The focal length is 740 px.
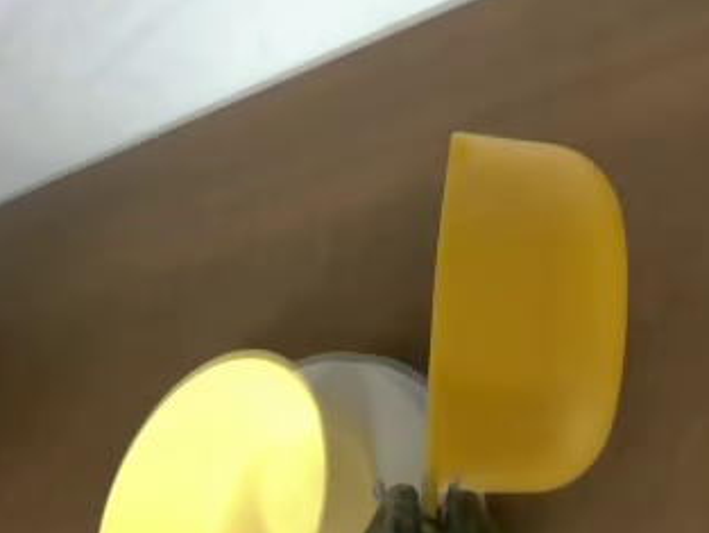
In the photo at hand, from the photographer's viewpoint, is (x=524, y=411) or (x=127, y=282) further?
(x=127, y=282)

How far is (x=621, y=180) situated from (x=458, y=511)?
289 mm

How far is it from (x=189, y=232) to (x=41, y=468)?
18.3 centimetres

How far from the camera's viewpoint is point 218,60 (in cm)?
56.2

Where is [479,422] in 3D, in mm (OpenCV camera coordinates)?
(16, 20, 93)

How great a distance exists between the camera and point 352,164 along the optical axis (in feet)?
1.54

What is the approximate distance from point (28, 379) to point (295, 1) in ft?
1.12

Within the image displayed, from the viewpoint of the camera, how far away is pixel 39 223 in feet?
2.30

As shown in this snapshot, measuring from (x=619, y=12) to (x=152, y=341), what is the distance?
0.36 m

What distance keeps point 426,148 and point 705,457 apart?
23.9 centimetres

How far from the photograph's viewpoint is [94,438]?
49.5 centimetres

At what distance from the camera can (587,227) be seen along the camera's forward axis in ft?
0.33

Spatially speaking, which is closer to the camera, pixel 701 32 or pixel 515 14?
pixel 701 32

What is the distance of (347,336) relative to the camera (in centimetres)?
40.1

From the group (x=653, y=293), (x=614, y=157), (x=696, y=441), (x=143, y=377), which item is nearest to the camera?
(x=696, y=441)

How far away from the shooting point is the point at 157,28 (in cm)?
54.3

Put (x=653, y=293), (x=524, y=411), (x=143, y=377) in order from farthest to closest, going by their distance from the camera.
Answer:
(x=143, y=377)
(x=653, y=293)
(x=524, y=411)

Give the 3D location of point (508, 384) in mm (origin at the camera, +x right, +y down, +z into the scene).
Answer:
(20, 15, 93)

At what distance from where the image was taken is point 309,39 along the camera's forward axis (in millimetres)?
532

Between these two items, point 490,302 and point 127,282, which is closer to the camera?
point 490,302

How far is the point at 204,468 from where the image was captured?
336 millimetres

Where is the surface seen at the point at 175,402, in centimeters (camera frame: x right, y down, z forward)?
(-7.4, 5.7, 32.3)

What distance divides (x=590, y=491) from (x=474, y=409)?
21.5cm
